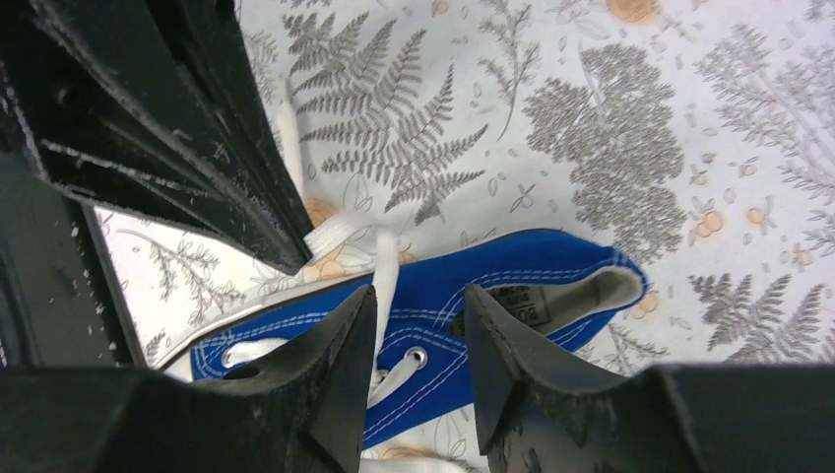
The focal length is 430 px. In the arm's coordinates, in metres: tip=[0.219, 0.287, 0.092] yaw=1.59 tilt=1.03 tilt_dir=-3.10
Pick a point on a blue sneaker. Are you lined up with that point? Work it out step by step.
Blue sneaker: at (563, 281)
Where the gripper would land if it went straight down: (424, 296)
Error right in the picture ~ 0.058 m
Error up in the picture ~ 0.006 m
Picture right, in the arm's axes = (cos(yaw), sin(yaw)) = (cos(1.59), sin(1.59)) = (-0.019, 1.000)
Picture up, in the arm's axes = (-sin(yaw), cos(yaw)) = (-1.000, -0.019)
Move = error right * picture right + error up * picture up = 0.058 * (-0.019, 1.000) + 0.006 * (-1.000, -0.019) = (-0.007, 0.058) m
Goal = tip + move = (0.219, 0.287) + (-0.007, 0.058) = (0.212, 0.345) m
Length of the move = sqrt((-0.007)**2 + 0.058**2) = 0.058 m
Lined up (within 0.02 m)? 0.058 >= 0.02, so no
